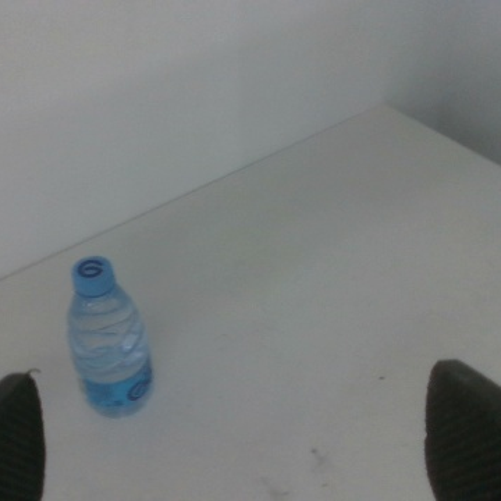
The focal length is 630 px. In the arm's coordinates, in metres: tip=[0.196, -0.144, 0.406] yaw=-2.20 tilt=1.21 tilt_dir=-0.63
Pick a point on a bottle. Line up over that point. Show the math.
Bottle: at (107, 331)
Going straight down, the gripper lands: below the picture
Offset right in the picture ≈ -0.090 m
Offset up in the picture ≈ 0.256 m
Picture right, in the arm's axes = (cos(yaw), sin(yaw)) = (cos(-2.20), sin(-2.20)) = (-0.589, -0.808)
Picture up, in the arm's axes = (-sin(yaw), cos(yaw)) = (0.808, -0.589)
Move = offset right × picture right + offset up × picture up = -0.090 × (-0.589, -0.808) + 0.256 × (0.808, -0.589) = (0.260, -0.078) m
Goal = tip + move = (0.196, -0.144) + (0.260, -0.078) = (0.456, -0.222) m
Distance to move = √(0.260² + (-0.078)²) = 0.271 m
Lined up already (within 0.02 m)? 0.271 ≥ 0.02, so no
